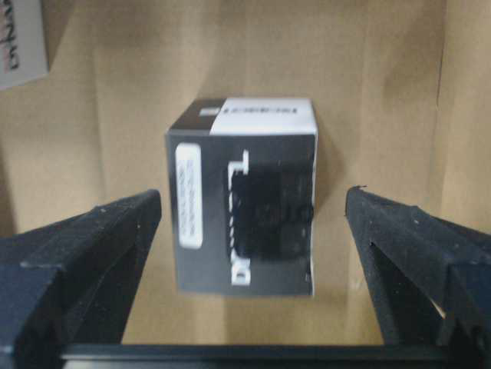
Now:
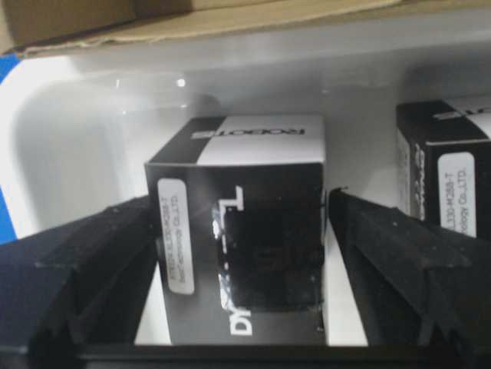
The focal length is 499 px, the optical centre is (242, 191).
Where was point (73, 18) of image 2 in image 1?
out of view
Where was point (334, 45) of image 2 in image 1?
out of view
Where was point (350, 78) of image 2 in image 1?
out of view
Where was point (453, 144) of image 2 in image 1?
out of view
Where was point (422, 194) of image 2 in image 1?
out of view
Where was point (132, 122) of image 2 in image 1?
out of view
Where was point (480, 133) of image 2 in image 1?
out of view
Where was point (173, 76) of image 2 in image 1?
out of view
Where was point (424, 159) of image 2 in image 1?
out of view
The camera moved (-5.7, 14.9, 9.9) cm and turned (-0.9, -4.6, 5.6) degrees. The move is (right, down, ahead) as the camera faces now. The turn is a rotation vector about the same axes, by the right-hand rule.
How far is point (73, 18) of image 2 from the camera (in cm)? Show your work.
In image 1: out of view, so can't triangulate
Depth by eye ~ 13.3 cm
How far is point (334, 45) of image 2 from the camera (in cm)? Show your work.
In image 1: out of view, so can't triangulate
Depth by eye ~ 12.6 cm
